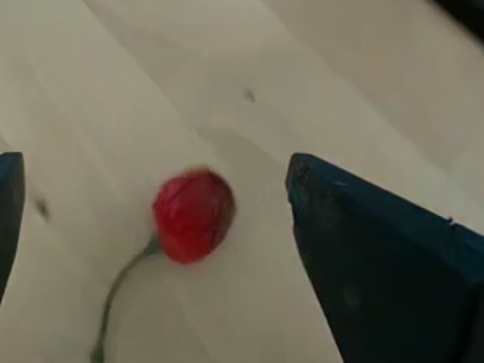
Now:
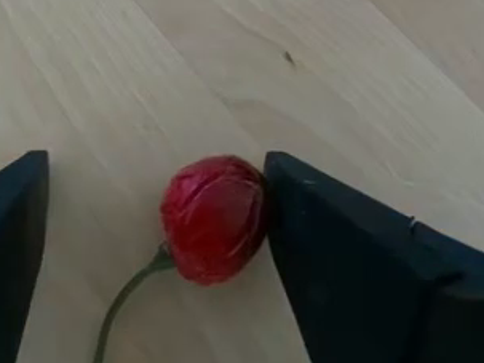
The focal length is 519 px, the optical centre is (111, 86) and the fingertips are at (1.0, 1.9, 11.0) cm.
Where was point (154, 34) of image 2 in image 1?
[144, 79]
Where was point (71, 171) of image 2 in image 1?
[80, 183]
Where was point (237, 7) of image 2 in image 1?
[210, 57]
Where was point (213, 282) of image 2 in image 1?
[190, 261]
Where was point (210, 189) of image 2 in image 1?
[189, 190]
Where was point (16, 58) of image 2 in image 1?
[40, 99]
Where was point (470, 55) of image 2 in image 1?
[397, 95]
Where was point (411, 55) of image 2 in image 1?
[349, 94]
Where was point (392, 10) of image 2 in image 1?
[335, 60]
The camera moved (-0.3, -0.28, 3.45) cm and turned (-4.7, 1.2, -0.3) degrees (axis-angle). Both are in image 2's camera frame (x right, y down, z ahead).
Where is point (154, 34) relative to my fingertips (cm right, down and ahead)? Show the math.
Same point in image 1: (144, 79)
Lens distortion: small
With the camera's turn undone = (144, 79) rotated by (4.7, -1.2, 0.3) degrees = (133, 36)
Disparity in x = 133 − 154 = -21 px
Pixels from centre = 133 − 111 = 22 px
Depth = (focal length × move right − pixels from centre × move ahead) / disparity = (519 × (-0.3) − 22 × 3.45) / (-21) = (-155.7 − 75.9) / (-21) = -231.6 / (-21) = 11.0 cm
Right of the camera = (x − centre x) × depth / focal length = (154 − 111) × 11.0 / 519 = 0.9 cm
Down from the camera = (y − centre y) × depth / focal length = (34 − 86) × 11.0 / 519 = -1.1 cm
From the fingertips = (right, down, depth) − fingertips = (0.9, -1.1, 11.0) − (1.0, 1.9, 11.0) = (-0.1, -3.0, 0.0) cm
Between the fingers? no
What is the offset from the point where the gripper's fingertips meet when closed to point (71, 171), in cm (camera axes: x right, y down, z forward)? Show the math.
Same point in image 1: (80, 183)
Lens distortion: small
With the camera's turn undone = (80, 183) rotated by (4.7, -1.2, 0.3) degrees = (69, 139)
Disparity in y = 139 − 171 = -32 px
Pixels from centre = 139 − 86 = 53 px
Depth = (focal length × move down − pixels from centre × move ahead) / disparity = (519 × (-0.28) − 53 × 3.45) / (-32) = (-145.32 − 182.85) / (-32) = -328.17 / (-32) = 10.3 cm
Right of the camera = (x − centre x) × depth / focal length = (71 − 111) × 10.3 / 519 = -0.8 cm
Down from the camera = (y − centre y) × depth / focal length = (171 − 86) × 10.3 / 519 = 1.7 cm
From the fingertips = (right, down, depth) − fingertips = (-0.8, 1.7, 10.3) − (1.0, 1.9, 11.0) = (-1.8, -0.2, -0.7) cm
Between the fingers? yes
